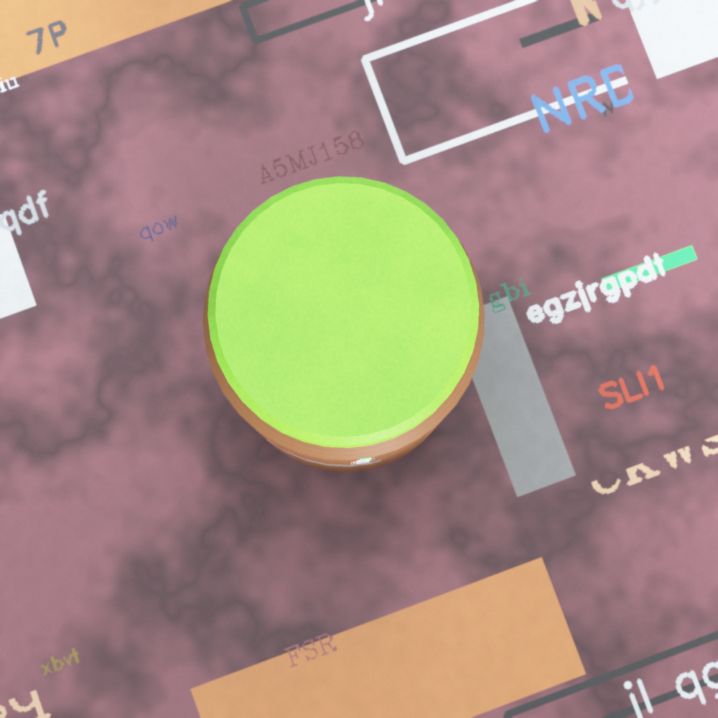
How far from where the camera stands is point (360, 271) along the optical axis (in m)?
0.40

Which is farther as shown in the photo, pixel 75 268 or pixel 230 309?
pixel 75 268

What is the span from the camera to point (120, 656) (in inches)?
20.39

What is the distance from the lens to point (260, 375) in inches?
15.53

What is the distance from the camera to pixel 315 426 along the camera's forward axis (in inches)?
15.49

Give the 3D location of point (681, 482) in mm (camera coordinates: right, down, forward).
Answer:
(102, 39, 524)

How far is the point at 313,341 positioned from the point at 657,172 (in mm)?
183

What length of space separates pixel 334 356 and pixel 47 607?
174 millimetres

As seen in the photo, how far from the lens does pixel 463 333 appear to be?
396 millimetres

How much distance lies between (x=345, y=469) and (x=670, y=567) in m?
0.11

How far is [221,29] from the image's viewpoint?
537mm

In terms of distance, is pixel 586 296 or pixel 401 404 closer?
pixel 401 404

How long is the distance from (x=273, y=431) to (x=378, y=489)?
0.386ft

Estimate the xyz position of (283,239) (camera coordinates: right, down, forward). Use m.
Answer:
(-0.018, -0.029, 0.398)

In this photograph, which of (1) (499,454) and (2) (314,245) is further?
(1) (499,454)

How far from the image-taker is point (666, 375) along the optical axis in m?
0.53

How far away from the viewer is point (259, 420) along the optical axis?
41.1cm
